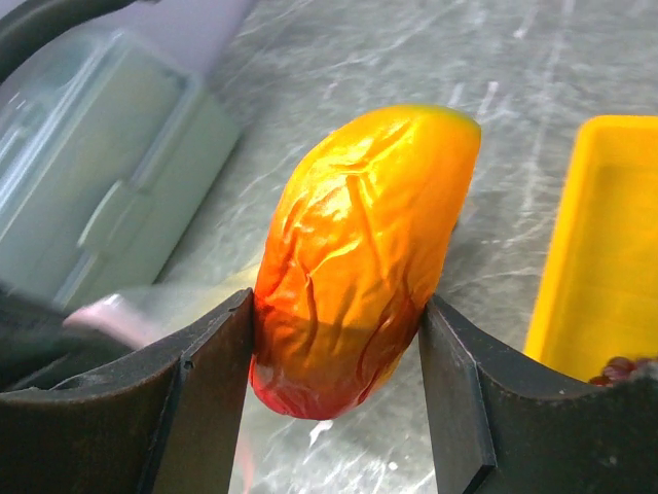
Question: When you look at this photo, can you tell me which of the two, the spot at pixel column 219, row 145 or the spot at pixel column 273, row 228, is positioned farther away from the camera that took it? Use a full sentence.
Answer: Of the spot at pixel column 219, row 145 and the spot at pixel column 273, row 228, the camera is farther from the spot at pixel column 219, row 145.

Question: What's the distance from my viewpoint to the spot at pixel column 401, row 273? No need to be exact. Use a full sentence.
Answer: The spot at pixel column 401, row 273 has a depth from the camera of 11 centimeters.

Question: How far is the spot at pixel column 153, row 473 from me, looking through this camera? No need to be exact. Use a full sentence.
Answer: The picture puts the spot at pixel column 153, row 473 at a depth of 7 centimeters.

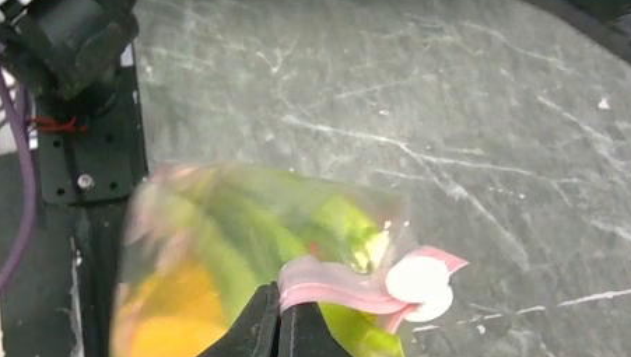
Question: What's the distance from my viewpoint to the spot at pixel column 38, row 18? No need to be exact. Use a full sentence.
Answer: The spot at pixel column 38, row 18 has a depth from the camera of 37 centimeters.

Question: How far is the spot at pixel column 116, row 100 from me, looking through this camera? No need to be exact. Use a full sentence.
Answer: The picture puts the spot at pixel column 116, row 100 at a depth of 50 centimeters.

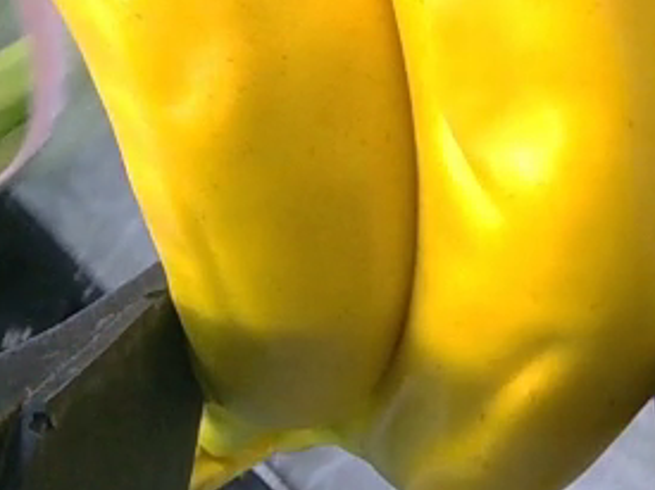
Question: What's the distance from my viewpoint to the spot at pixel column 501, row 65? No need to be exact. Use a full sentence.
Answer: The spot at pixel column 501, row 65 has a depth from the camera of 10 centimeters.

Question: How far is the spot at pixel column 282, row 374 from me, looking through this camera? No need to be exact. Use a full sentence.
Answer: The picture puts the spot at pixel column 282, row 374 at a depth of 12 centimeters.

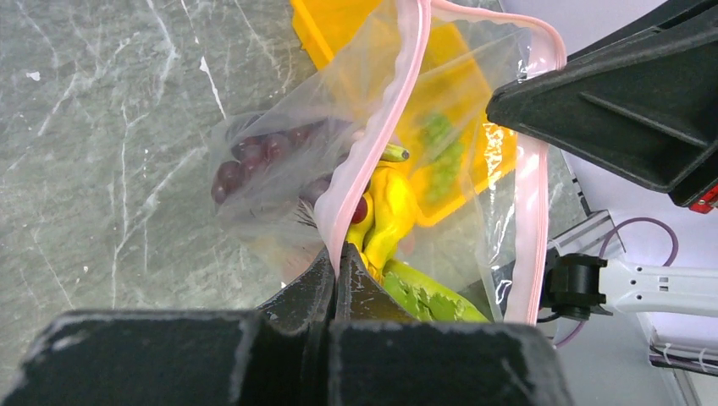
Question: What's the distance from my viewpoint to the spot at pixel column 46, row 68? No need to be exact. Use a full sentence.
Answer: The spot at pixel column 46, row 68 has a depth from the camera of 40 centimeters.

Question: How far is the spot at pixel column 583, row 166 from me, looking through this camera? No need to be exact. Use a full sentence.
Answer: The picture puts the spot at pixel column 583, row 166 at a depth of 74 centimeters.

